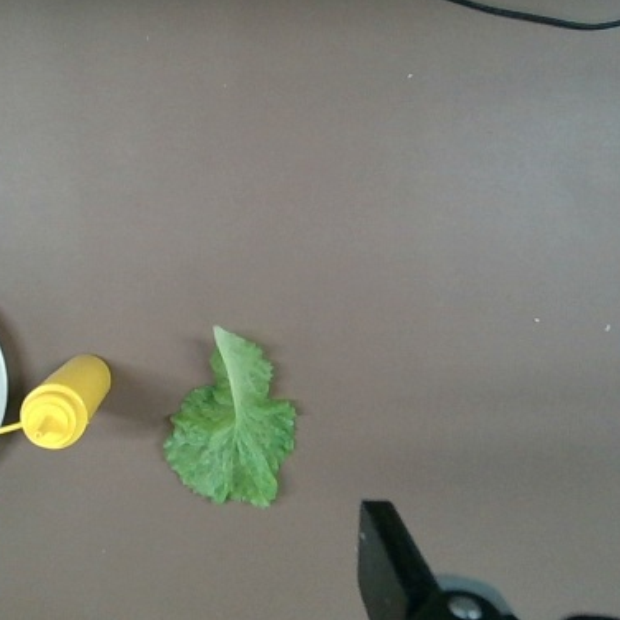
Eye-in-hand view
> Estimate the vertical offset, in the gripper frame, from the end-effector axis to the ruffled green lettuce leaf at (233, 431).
You'd move 4.7in down.
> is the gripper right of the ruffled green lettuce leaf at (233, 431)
no
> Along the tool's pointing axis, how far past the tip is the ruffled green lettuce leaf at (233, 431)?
About 15.6in along the axis.
